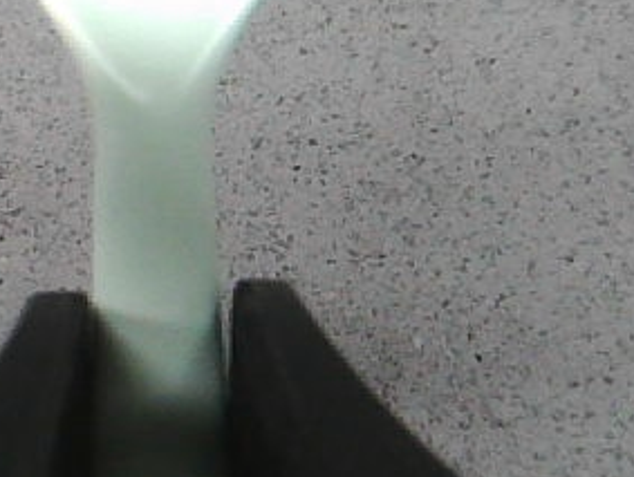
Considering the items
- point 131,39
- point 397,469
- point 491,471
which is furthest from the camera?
point 491,471

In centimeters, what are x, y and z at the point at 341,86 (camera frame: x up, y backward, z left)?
(5.4, -39.3, -0.9)

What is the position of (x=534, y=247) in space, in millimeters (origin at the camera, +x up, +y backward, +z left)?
(-2, -391, -72)

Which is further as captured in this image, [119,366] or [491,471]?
[491,471]

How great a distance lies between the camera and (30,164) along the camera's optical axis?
372 millimetres

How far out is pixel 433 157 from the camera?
39.2 centimetres

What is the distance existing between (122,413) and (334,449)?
1.37 inches

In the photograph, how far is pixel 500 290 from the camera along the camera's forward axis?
15.20 inches

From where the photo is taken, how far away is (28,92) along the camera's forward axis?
1.234ft

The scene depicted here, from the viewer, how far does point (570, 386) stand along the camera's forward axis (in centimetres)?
38.3

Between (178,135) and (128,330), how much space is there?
2.1 centimetres

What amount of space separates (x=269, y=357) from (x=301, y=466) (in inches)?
0.67

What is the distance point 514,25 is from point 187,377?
31.4 centimetres

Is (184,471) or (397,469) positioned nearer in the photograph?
(397,469)

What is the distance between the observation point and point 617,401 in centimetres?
38.4

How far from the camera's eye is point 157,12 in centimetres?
11.1

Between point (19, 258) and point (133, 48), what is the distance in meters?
0.267

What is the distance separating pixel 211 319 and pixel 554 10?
0.318 m

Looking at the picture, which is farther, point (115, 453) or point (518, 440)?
point (518, 440)

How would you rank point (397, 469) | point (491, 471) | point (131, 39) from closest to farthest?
point (397, 469) → point (131, 39) → point (491, 471)

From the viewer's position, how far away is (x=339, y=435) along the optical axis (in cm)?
8.9

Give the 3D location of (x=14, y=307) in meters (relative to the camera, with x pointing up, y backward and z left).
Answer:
(-0.024, -0.362, 0.099)

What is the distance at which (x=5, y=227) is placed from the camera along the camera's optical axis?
367 millimetres
